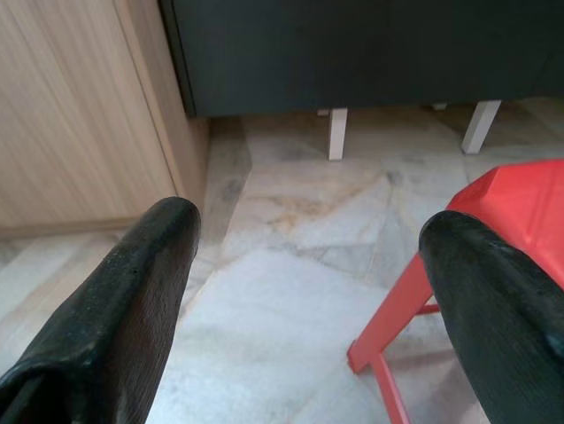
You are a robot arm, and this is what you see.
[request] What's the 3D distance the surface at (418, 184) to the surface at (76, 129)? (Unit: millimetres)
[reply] about 814 mm
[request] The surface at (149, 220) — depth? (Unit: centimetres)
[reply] about 8.6 cm
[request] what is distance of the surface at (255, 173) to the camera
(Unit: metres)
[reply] about 1.019 m
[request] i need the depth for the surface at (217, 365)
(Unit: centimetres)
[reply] about 65.0 cm
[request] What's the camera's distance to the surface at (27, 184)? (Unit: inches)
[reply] about 27.4 in
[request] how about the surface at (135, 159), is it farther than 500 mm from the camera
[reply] yes
